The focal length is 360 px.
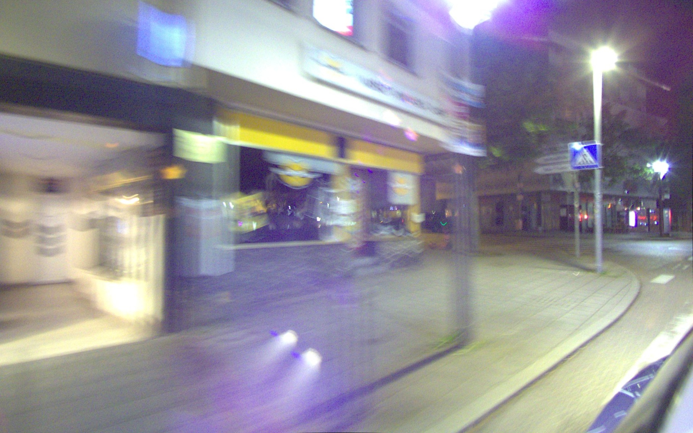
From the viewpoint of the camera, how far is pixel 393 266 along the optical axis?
9.39 meters

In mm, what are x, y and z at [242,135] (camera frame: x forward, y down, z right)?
(6409, -1326, -1783)

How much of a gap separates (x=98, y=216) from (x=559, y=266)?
1079 cm

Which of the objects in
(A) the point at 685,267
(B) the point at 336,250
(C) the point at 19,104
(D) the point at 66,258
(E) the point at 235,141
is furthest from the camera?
(A) the point at 685,267

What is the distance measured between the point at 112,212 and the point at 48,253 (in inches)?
184

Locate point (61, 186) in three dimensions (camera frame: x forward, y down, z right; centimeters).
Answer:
(857, -60, -671)

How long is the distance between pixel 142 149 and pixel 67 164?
133 inches

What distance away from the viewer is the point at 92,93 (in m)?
3.79

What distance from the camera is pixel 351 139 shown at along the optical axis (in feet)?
27.5

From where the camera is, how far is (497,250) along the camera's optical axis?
1373cm

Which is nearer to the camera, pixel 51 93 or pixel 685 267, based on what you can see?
pixel 51 93

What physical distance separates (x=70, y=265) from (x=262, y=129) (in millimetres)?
6239

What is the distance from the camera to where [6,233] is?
800cm

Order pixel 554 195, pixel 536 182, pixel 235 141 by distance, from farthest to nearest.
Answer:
pixel 554 195, pixel 536 182, pixel 235 141

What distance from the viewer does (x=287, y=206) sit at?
555 inches

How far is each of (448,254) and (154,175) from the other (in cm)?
998

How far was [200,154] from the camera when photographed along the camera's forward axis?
5889mm

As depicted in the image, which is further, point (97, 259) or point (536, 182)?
point (536, 182)

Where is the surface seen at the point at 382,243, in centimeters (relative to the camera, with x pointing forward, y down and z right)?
(908, 75, 103)

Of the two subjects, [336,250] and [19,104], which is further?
[336,250]

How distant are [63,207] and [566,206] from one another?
3160 cm

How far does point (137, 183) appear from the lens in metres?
5.01

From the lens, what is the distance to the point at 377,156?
29.5 feet
